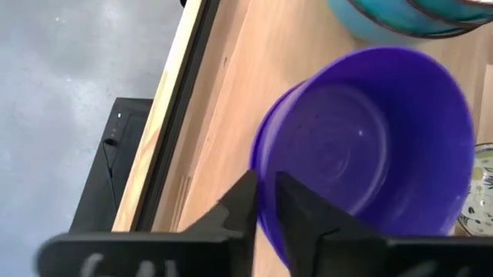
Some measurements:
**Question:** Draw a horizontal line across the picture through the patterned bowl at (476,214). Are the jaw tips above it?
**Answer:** Yes.

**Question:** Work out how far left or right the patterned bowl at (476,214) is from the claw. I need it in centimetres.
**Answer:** For the patterned bowl at (476,214): 28.5 cm right.

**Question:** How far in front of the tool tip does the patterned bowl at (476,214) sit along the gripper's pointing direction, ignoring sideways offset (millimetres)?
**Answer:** The patterned bowl at (476,214) is 173 mm ahead.

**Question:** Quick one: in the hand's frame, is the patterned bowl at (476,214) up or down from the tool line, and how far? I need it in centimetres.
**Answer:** It's 14.4 cm down in the gripper's frame.

